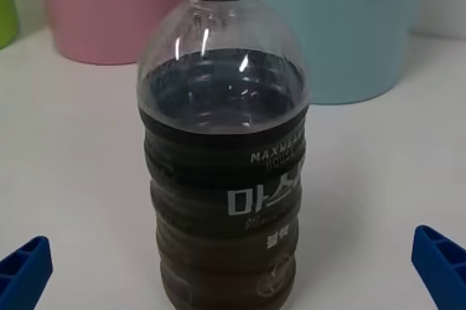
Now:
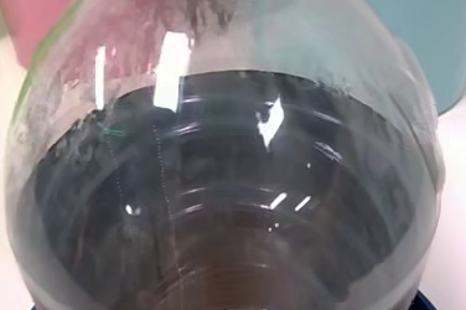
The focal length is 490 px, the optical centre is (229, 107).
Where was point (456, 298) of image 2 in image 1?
[365, 206]
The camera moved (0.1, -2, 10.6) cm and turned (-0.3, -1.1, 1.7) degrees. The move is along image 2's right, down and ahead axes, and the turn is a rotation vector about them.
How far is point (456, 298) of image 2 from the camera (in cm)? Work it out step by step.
In image 1: (365, 206)
Lens distortion: small
Without the rotation = (365, 206) rotated by (0.3, 1.1, -1.7) degrees = (378, 200)
Disparity in y = 200 - 298 = -98 px
Pixels from centre = 200 - 107 = 93 px
Depth = (focal length * move down - pixels from centre * move ahead) / disparity = (490 * (-2) - 93 * 10.6) / (-98) = (-980 - 985.8) / (-98) = -1965.8 / (-98) = 20.1 cm
